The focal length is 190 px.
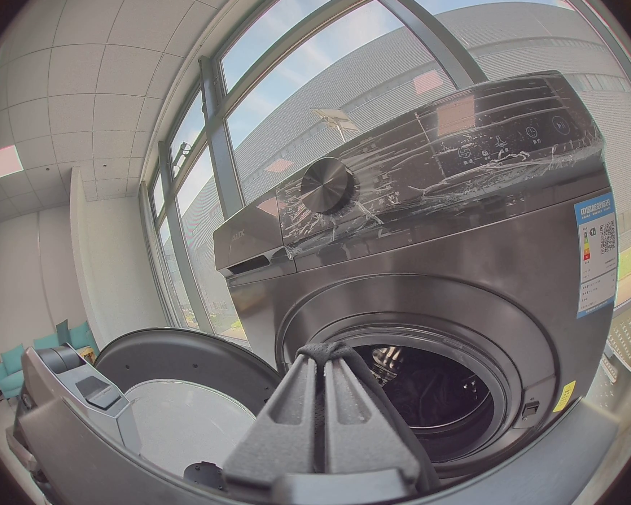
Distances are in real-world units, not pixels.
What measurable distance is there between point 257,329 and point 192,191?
217.5 centimetres

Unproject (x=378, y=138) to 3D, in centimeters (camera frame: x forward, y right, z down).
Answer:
(16.4, 6.4, -11.4)

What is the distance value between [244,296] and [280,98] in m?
1.303

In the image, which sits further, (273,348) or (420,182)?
(273,348)

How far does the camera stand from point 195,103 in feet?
5.019

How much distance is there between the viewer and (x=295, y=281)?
0.254m

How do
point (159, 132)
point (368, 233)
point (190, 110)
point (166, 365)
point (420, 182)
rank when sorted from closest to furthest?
1. point (420, 182)
2. point (368, 233)
3. point (166, 365)
4. point (190, 110)
5. point (159, 132)

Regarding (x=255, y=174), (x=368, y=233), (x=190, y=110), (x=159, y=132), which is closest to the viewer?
(x=368, y=233)

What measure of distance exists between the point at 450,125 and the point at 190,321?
3616mm

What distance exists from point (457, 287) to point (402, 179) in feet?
0.371

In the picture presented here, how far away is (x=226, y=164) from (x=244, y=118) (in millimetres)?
401

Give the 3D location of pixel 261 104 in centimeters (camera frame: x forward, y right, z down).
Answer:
(111.7, -39.5, -108.1)

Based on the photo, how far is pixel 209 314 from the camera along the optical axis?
2159 mm

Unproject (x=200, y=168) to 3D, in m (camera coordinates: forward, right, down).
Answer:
(1.691, -1.221, -0.897)

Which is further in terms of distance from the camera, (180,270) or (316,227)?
(180,270)

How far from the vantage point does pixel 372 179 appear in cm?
16.8

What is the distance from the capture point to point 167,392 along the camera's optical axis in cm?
22.2

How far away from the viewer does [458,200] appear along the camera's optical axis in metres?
0.130

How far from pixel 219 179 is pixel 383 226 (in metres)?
1.402

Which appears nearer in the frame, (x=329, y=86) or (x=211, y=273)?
(x=329, y=86)

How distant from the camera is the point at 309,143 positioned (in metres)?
0.951

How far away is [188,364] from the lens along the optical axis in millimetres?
243

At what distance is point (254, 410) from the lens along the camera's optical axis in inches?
10.52
